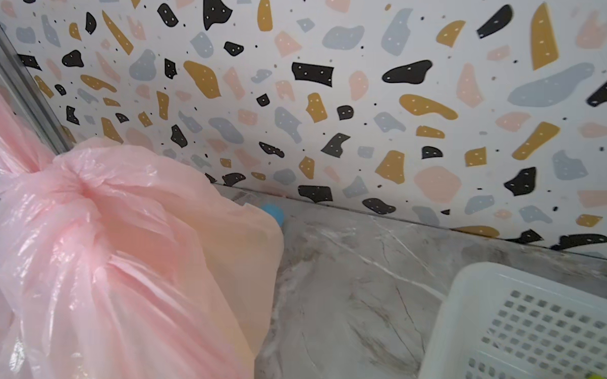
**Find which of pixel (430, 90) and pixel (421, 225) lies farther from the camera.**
pixel (421, 225)

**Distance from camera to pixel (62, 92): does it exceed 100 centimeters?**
nope

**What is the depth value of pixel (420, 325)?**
43.1 centimeters

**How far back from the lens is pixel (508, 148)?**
45.4 centimeters

